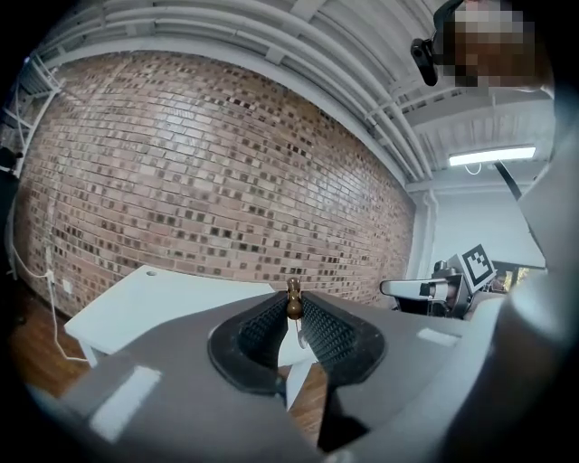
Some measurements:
> which of pixel (x=354, y=269) and the spoon at (x=294, y=307) does the camera see from farther away
A) pixel (x=354, y=269)
B) the spoon at (x=294, y=307)
A
> camera distance: pixel (x=249, y=120) less than pixel (x=317, y=117)?
A) No
B) Yes
B
> Next, the distance between the spoon at (x=294, y=307) and pixel (x=169, y=237).
A) 1783 millimetres
B) 3742 millimetres
C) 849 millimetres
D) 7854 millimetres
C
> Given 300 millimetres, is pixel (x=169, y=237) nearer the camera than that?
A) No
B) Yes
A
> Is pixel (x=318, y=240) located more distant from the camera compared to pixel (x=226, y=285)?
A) Yes
B) No
A
> How far is pixel (x=317, y=117) away from pixel (x=326, y=132)?
A) 1391 millimetres
B) 340 millimetres
C) 687 millimetres
D) 168 millimetres
D
